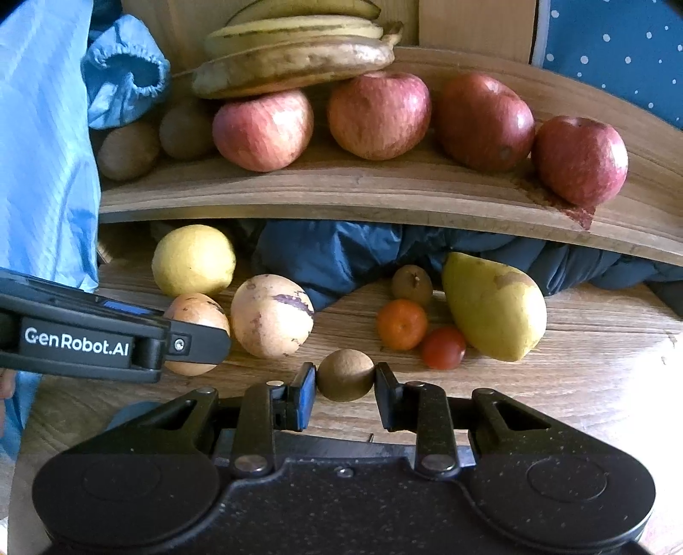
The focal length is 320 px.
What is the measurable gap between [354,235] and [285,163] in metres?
0.066

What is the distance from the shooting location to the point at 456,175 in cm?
18.5

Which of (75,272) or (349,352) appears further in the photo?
(75,272)

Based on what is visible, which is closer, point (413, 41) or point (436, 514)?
point (436, 514)

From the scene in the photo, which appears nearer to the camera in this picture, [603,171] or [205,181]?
[603,171]

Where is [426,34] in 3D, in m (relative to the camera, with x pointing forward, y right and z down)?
(0.173, 0.060, -0.193)

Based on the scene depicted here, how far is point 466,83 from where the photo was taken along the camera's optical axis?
156 millimetres

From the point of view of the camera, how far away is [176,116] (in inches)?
7.57

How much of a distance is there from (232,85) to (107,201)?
0.159m

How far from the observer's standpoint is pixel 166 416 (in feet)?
0.232

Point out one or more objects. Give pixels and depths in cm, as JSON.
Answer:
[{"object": "small brown round fruit", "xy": [345, 375], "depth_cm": 13.4}, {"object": "small kiwi", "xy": [412, 281], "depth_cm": 19.3}, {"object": "pear", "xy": [495, 305], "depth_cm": 15.6}, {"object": "pale melon-like fruit", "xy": [270, 315], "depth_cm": 16.4}, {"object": "cherry tomato", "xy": [443, 348], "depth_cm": 17.2}]

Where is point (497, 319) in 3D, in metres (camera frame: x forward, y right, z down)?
(0.155, 0.081, 0.014)

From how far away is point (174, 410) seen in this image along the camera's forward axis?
0.074 metres

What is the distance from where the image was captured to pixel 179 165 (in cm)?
22.1

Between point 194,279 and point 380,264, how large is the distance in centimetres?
12.1

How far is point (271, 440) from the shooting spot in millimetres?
65

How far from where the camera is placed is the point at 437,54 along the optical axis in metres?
0.174

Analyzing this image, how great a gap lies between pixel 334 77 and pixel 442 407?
0.169m
